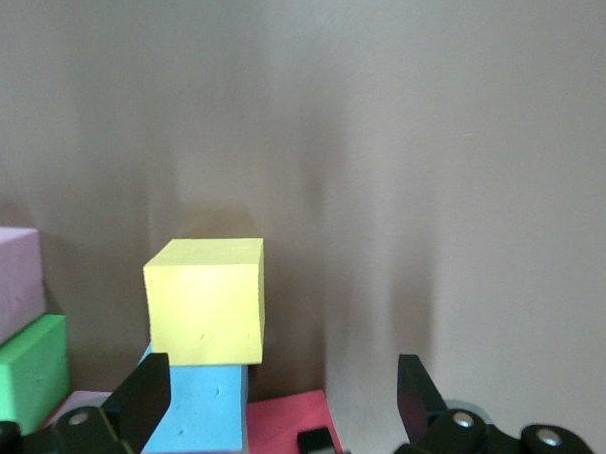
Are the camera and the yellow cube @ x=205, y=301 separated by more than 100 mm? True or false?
True

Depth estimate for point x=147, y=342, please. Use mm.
279 mm.

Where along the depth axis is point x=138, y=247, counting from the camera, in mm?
The camera is 263 mm from point x=138, y=247.

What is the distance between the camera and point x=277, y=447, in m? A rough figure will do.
It's about 0.24 m away.

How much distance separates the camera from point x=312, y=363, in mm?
The depth is 289 mm.

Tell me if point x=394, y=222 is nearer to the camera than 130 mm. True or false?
False

